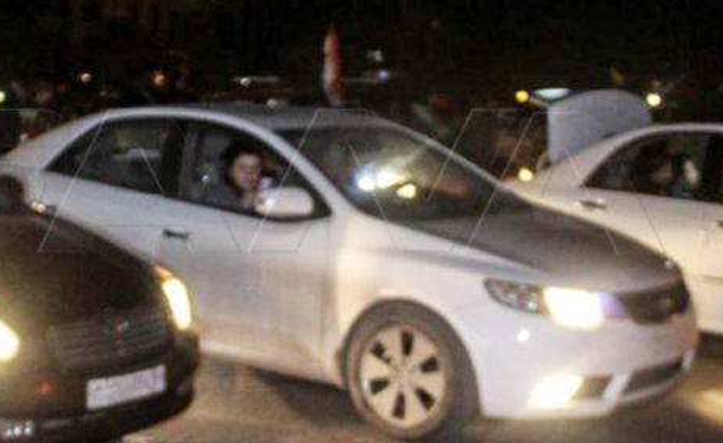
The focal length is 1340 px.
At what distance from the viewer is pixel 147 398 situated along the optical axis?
5.26 metres

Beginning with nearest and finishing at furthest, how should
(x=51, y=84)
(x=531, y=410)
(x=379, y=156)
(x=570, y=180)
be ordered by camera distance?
(x=531, y=410)
(x=379, y=156)
(x=570, y=180)
(x=51, y=84)

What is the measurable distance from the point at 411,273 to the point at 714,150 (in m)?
2.94

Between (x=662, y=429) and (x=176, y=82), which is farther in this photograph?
(x=176, y=82)

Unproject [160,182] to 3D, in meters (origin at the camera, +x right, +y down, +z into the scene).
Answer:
(-1.06, -0.21, 7.00)

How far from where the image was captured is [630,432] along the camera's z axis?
652cm

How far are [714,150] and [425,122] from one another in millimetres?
6139

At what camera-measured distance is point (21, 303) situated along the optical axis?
194 inches

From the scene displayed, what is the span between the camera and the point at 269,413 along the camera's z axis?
6.62m

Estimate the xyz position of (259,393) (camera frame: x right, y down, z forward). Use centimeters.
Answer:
(-53, 90, 700)

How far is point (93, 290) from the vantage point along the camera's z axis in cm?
522

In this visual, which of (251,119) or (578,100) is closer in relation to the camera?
(251,119)

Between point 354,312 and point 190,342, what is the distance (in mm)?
972

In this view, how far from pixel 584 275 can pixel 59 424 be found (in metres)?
2.49

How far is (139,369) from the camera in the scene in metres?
5.22

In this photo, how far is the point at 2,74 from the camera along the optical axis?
35220 millimetres

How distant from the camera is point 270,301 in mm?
6542

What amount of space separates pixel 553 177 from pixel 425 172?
6.47 ft

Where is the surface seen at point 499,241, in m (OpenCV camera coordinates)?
(0.64, 0.09, 6.33)

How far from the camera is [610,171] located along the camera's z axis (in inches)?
343

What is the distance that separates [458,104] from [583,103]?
295 inches

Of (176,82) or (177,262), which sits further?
(176,82)

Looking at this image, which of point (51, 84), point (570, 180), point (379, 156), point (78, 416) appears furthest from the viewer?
point (51, 84)
